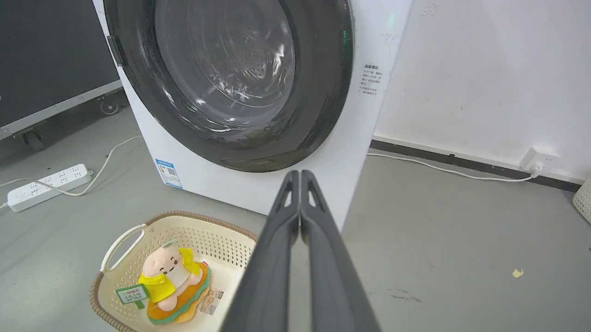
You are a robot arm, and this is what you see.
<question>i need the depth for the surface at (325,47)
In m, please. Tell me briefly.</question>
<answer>Depth: 0.330 m.</answer>
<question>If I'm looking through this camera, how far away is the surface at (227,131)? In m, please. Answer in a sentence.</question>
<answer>That's 0.498 m.</answer>
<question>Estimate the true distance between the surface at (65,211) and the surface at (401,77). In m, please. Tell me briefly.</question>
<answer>About 1.227 m.</answer>
